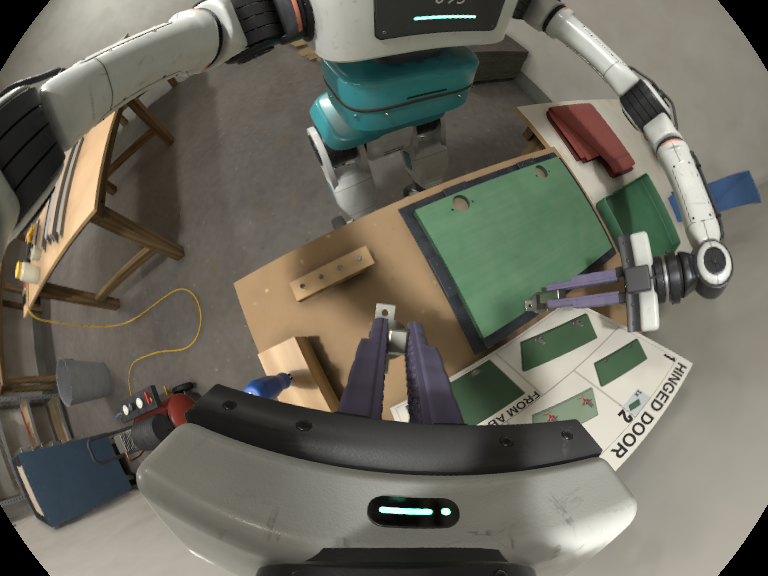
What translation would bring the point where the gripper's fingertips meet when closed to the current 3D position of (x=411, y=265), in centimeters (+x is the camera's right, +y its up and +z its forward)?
(4.0, 7.6, 27.0)

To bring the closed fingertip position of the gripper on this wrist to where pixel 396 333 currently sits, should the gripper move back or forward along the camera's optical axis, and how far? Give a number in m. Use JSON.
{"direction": "back", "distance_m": 0.028}

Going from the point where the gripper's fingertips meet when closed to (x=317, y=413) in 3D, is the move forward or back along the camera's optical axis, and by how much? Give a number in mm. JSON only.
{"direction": "back", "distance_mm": 135}

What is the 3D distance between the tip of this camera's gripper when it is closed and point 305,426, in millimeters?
145

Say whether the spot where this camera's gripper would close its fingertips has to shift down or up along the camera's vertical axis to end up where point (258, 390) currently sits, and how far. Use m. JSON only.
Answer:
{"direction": "down", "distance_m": 0.074}

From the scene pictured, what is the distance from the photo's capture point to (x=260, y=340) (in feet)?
1.470

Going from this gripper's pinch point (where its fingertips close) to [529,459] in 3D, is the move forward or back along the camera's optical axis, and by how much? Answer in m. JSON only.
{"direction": "back", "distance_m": 0.150}

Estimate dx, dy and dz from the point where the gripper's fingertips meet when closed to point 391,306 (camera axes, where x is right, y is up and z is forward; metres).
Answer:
(-0.003, 0.019, 0.039)

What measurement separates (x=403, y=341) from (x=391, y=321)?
0.218 feet

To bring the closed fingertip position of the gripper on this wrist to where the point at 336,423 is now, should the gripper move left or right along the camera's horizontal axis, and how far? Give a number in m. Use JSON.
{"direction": "left", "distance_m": 0.023}

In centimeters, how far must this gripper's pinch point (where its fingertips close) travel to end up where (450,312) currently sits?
27.8

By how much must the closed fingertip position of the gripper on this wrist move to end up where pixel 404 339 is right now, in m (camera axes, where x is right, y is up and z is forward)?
(0.004, 0.001, -0.029)

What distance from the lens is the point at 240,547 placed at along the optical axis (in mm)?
28

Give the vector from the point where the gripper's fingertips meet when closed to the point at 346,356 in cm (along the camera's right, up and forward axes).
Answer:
(-7.5, -8.3, 24.1)

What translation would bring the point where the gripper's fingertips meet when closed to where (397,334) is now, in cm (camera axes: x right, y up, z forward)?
(-0.1, 0.5, -2.9)

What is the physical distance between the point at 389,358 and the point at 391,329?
68mm

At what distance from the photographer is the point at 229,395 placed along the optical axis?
0.225 ft

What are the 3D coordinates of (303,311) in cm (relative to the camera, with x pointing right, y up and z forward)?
(-14.4, -4.2, 45.8)

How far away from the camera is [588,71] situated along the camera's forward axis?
0.966 metres
